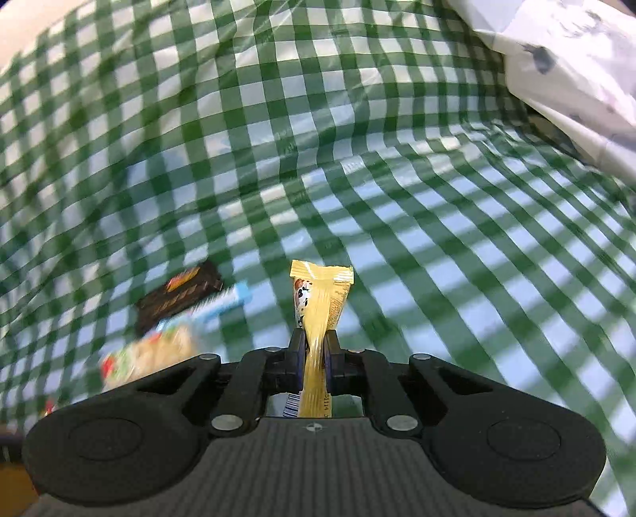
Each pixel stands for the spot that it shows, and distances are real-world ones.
I'm wondering how far point column 547, row 132 is from point column 472, row 195. A rough figure will do. Don't use digits.
three hundred twelve millimetres
Is point column 250, row 94 nearer to the point the photo was taken from than point column 162, row 321? Write 1 for yes and 0 for no.
0
Range to point column 547, row 132? A rough figure will do. Don't use digits.
four hundred two millimetres
Compare the depth of point column 452, row 271 and point column 472, row 195; which is closer to the camera?
point column 452, row 271
